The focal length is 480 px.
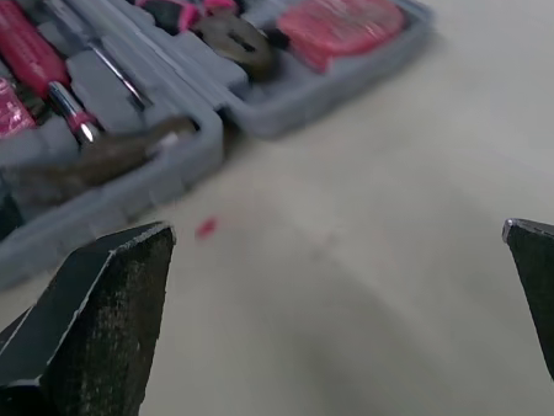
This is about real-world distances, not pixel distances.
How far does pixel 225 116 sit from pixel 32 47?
0.376 feet

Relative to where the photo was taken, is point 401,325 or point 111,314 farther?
point 401,325

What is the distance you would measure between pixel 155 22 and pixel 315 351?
19.4cm

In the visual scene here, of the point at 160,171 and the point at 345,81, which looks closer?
the point at 160,171

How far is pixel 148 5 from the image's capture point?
266 mm

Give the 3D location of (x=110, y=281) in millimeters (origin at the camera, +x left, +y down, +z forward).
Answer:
(24, 11, 70)

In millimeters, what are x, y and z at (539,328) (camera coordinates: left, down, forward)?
(-48, 22, 87)

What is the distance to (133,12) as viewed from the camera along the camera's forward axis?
0.864ft

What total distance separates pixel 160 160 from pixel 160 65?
0.200ft

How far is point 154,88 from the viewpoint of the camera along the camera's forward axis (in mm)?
227

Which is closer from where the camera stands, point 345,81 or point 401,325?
point 401,325

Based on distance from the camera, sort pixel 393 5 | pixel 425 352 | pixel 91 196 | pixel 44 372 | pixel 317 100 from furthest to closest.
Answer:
pixel 393 5 > pixel 317 100 > pixel 91 196 > pixel 425 352 > pixel 44 372

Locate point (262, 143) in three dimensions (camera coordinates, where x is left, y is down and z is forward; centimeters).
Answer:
(0.6, -2.9, 21.5)

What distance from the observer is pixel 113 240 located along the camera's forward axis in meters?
0.082

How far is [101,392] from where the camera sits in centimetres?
6.6

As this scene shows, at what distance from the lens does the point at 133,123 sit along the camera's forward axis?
21.5 centimetres

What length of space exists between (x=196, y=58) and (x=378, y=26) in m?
0.089

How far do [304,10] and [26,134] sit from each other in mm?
144

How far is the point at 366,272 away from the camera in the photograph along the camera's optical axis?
17.2 centimetres

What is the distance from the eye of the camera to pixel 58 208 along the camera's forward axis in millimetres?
183

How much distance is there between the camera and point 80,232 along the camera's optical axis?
182 mm

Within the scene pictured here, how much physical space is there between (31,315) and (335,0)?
0.231 meters

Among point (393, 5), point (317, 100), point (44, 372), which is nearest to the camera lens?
point (44, 372)
